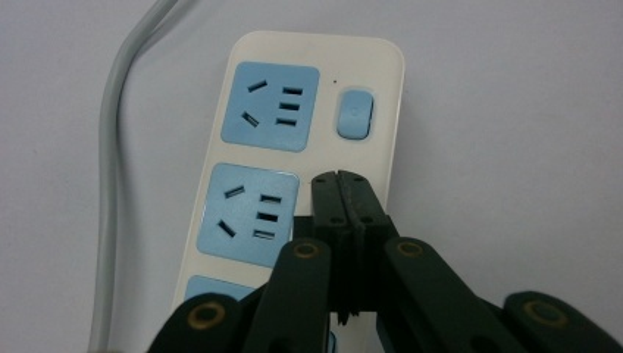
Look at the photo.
Estimate, in the real 3D scene, the distance from point (300, 181) to point (235, 56). [inches] Roughly is fine.
Answer: 2
Please report the distance between the lens and point (472, 134). [inches] Roughly is fine.
Answer: 5
Quick one: depth of point (115, 166) (inches)? Roughly is fine.
Answer: 6
depth of point (482, 66)
[inches] Roughly is fine.
Answer: 6
Find out if point (407, 125) is farther than 2.8 inches from the camera
Return a boolean.
Answer: true
